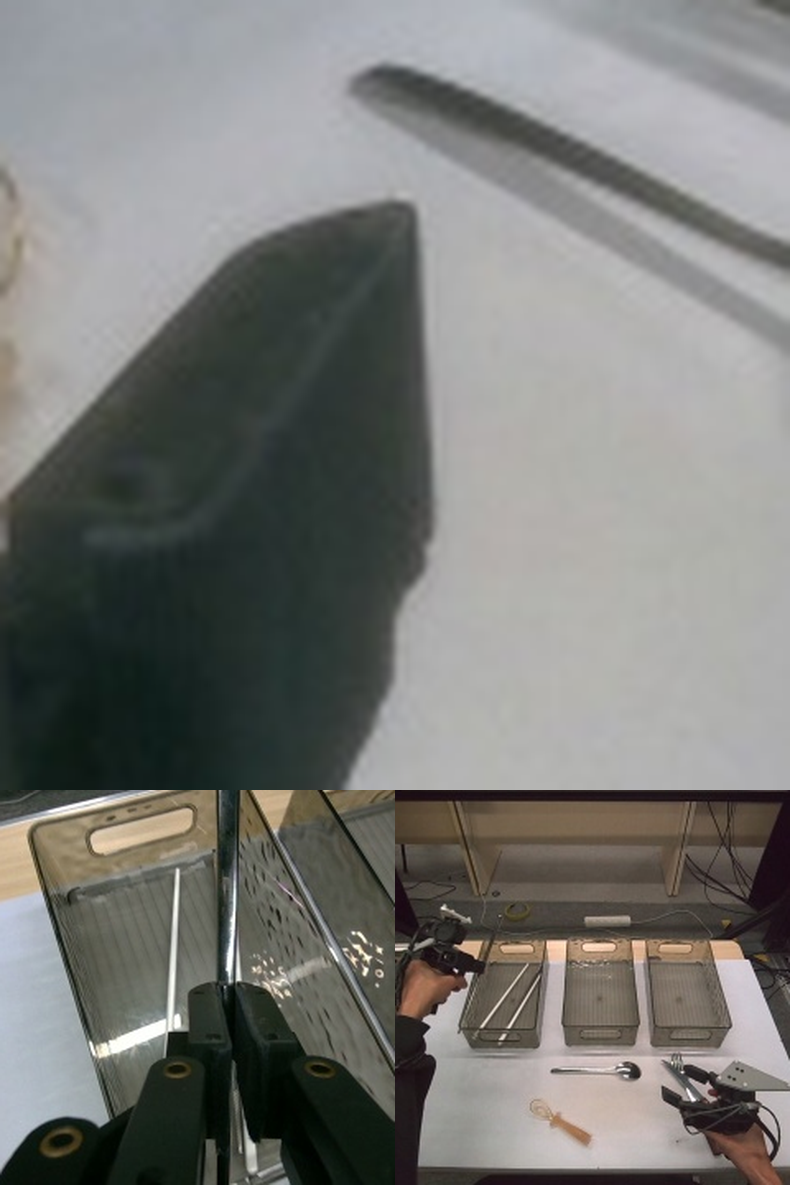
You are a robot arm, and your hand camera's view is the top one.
**Question:** how far away is pixel column 114, row 294 from the camera in this shot
Use centimetres. Reply in plain English.
**Answer:** Depth: 31.5 centimetres.

**Question:** Which is the closer of the two, pixel column 763, row 212 or pixel column 168, row 621? Reply in plain English.
**Answer:** Pixel column 168, row 621, I think.

**Question:** What distance is pixel column 629, row 457 from the camera at? Use centimetres. Reply in plain English.
**Answer:** Roughly 24.8 centimetres from the viewpoint.

**Question:** What is the depth value of pixel column 398, row 100? Use centimetres. Reply in plain English.
**Answer:** I'd say 32.8 centimetres.

**Question:** Which of pixel column 607, row 226 or pixel column 286, row 719 is the shorter distance from the camera? Reply in plain English.
**Answer:** Going with pixel column 286, row 719.

